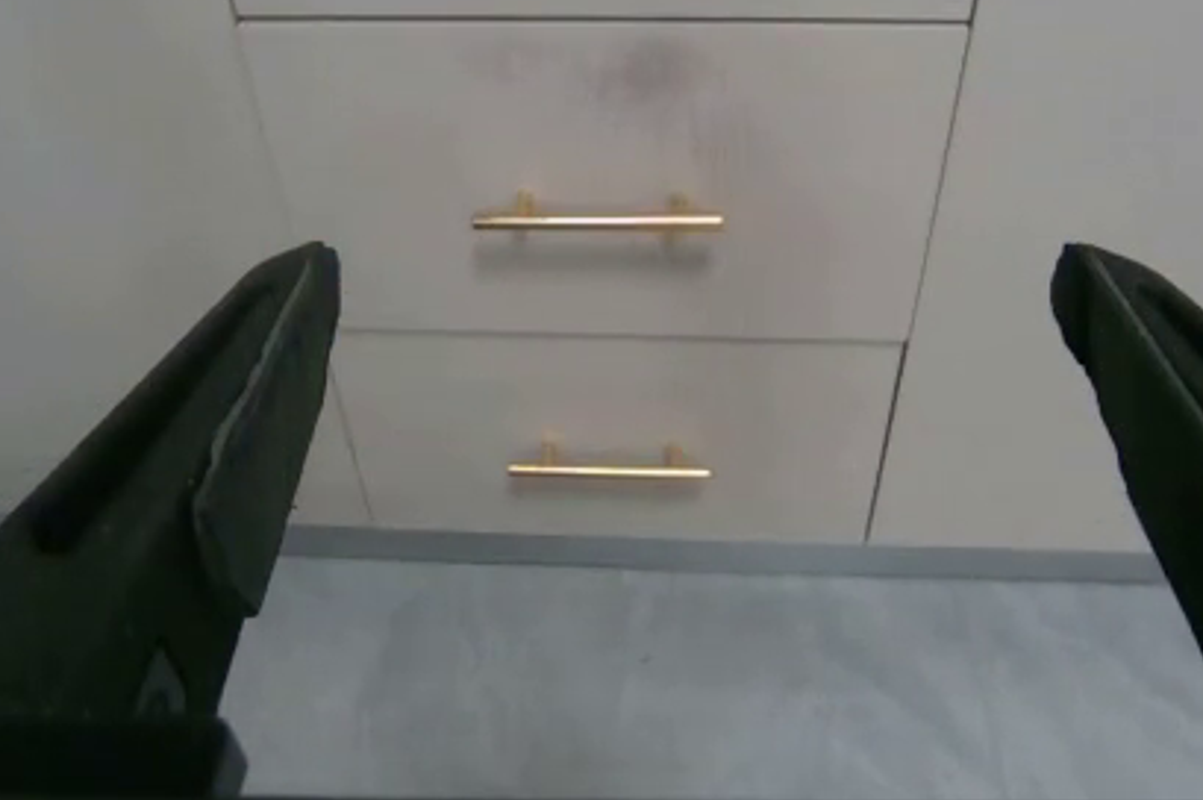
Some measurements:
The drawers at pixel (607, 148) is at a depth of 58.0 cm.
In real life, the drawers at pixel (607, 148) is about 39.9 cm long.
